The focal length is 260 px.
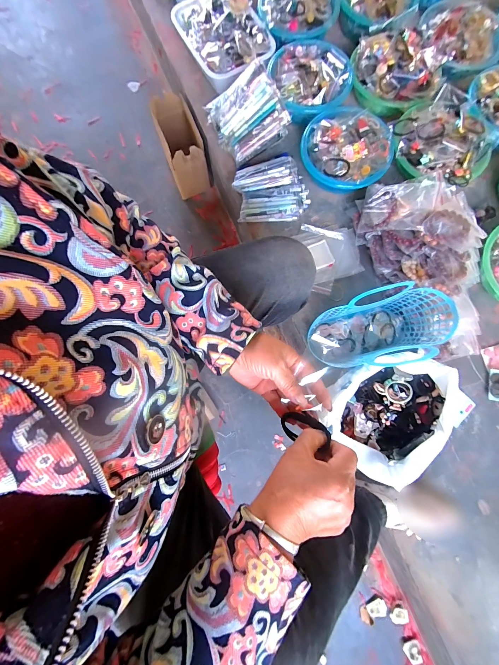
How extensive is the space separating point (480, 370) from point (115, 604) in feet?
2.692

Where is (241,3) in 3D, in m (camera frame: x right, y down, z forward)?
(-0.023, -0.898, 0.722)

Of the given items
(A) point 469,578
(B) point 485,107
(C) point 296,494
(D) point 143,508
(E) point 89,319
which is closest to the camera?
(E) point 89,319

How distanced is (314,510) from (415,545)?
21.77 inches

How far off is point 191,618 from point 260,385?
0.708ft

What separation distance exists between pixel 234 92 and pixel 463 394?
3.022 feet

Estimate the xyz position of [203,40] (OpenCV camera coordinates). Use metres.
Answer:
(-0.127, -0.806, 0.729)

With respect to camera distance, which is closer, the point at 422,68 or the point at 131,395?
the point at 131,395

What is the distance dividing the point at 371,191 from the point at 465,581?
0.909m

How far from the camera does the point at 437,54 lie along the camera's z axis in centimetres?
65.4

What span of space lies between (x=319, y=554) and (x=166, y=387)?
0.360 meters

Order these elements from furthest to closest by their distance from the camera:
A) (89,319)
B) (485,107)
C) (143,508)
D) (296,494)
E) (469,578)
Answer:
(485,107) → (469,578) → (296,494) → (143,508) → (89,319)

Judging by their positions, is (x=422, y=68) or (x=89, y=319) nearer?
(x=89, y=319)

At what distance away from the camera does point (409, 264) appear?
62.8 cm

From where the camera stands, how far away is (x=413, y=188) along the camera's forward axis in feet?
2.015

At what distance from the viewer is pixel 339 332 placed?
0.565 meters

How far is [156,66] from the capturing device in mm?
1031

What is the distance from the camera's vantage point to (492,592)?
577 mm

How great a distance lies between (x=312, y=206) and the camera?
0.716 metres

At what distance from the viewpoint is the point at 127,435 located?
199 mm

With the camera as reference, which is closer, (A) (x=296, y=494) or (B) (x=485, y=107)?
(A) (x=296, y=494)

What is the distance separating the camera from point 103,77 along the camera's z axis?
1075mm

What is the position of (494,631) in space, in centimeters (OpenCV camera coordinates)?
(52.3, 64.1, 56.5)
